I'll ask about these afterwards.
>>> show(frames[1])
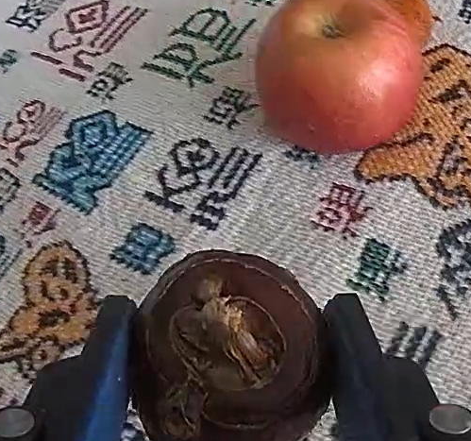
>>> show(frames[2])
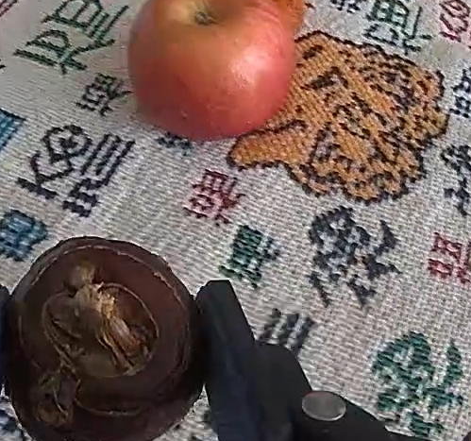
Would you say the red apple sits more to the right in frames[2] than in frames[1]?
no
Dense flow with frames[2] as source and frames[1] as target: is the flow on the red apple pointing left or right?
right
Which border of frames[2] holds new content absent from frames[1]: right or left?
right
